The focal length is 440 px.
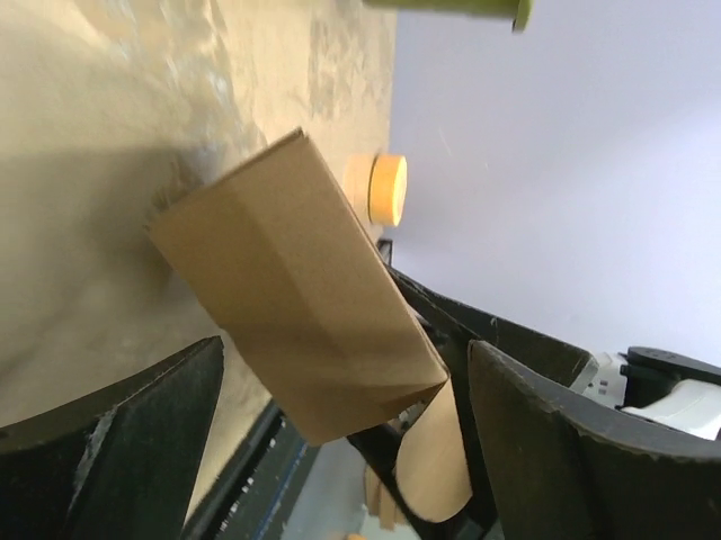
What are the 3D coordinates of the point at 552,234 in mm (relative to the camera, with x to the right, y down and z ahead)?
(331, -70, 783)

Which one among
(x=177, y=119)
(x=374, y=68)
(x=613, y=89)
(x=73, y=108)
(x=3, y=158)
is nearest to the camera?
(x=3, y=158)

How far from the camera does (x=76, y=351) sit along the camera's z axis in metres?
0.165

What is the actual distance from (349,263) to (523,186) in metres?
0.693

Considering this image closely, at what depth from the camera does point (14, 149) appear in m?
0.133

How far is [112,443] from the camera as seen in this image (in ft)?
0.267

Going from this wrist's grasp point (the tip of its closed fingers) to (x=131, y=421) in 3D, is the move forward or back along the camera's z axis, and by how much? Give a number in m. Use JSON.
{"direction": "back", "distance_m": 0.060}

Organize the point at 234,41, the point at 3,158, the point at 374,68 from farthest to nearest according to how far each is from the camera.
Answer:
the point at 374,68 > the point at 234,41 > the point at 3,158

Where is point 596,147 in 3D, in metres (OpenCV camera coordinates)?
(0.376, -0.207, 0.715)

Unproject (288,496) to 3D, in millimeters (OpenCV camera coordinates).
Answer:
(-77, 219, 428)

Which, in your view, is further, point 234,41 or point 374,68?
point 374,68

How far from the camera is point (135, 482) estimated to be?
0.090 metres

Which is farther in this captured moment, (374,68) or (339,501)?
(339,501)

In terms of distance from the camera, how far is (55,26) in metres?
0.141

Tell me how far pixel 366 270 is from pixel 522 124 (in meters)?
0.682

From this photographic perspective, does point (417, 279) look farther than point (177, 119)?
Yes

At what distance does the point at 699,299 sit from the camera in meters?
0.753

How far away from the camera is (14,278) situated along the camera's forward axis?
13.8 centimetres

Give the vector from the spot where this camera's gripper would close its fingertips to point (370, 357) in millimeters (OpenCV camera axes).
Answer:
(9, 7, 14)

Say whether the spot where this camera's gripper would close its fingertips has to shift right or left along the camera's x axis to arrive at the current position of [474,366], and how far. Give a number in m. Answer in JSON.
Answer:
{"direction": "right", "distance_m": 0.041}

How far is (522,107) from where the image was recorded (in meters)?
0.719

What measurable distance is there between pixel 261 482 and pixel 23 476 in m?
0.336

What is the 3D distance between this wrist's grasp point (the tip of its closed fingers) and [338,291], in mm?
19

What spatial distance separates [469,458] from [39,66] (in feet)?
0.747

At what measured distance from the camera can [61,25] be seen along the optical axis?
0.143 meters

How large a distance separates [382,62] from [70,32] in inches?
21.00

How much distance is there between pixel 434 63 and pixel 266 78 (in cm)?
51.5
